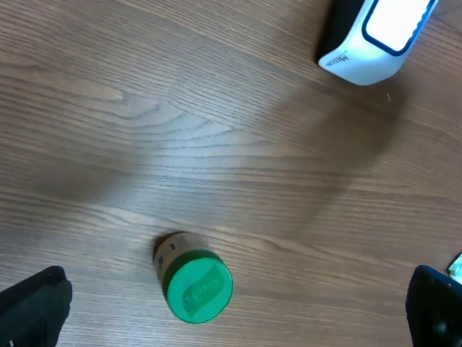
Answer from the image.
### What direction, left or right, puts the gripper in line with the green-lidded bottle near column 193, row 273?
left

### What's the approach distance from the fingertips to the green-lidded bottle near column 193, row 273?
15 centimeters

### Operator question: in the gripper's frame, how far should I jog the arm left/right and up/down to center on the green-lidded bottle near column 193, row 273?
3 centimeters to the left, then 14 centimeters down

